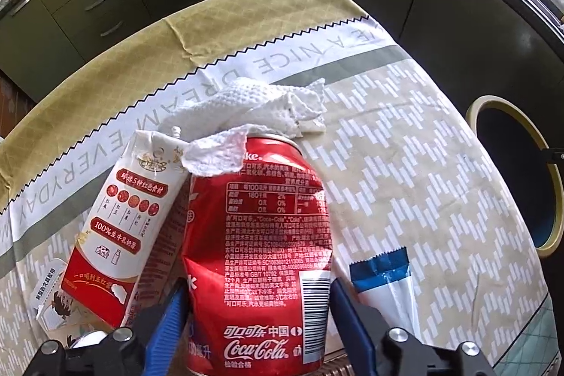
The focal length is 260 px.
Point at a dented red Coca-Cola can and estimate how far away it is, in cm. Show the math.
Position in the image: (256, 253)
Edges: (184, 262), (330, 262)
Span in the image = 330 - 184 = 146 px
Physical span ≈ 6.0 cm
Distance = focal length * physical span / span in the image = 260 * 6.0 / 146 = 10.7 cm
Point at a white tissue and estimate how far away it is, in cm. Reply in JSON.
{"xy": [215, 125], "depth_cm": 15.4}
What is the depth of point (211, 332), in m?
0.090
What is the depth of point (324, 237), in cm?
11.0
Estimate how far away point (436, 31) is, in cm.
43.6
